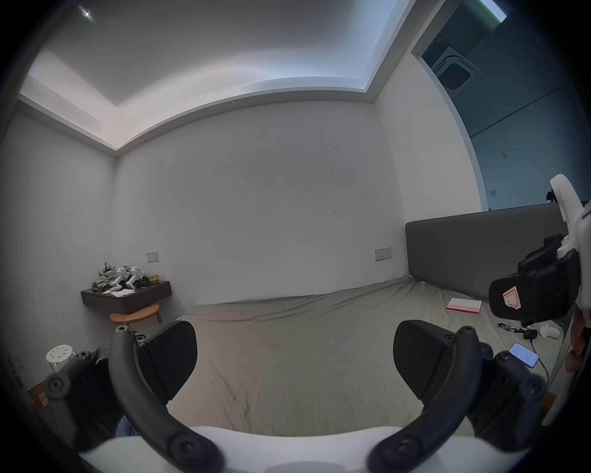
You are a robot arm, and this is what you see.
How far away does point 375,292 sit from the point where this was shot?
1.22 meters.
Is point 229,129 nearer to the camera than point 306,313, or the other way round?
point 306,313
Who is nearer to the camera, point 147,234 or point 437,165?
Should be point 437,165.
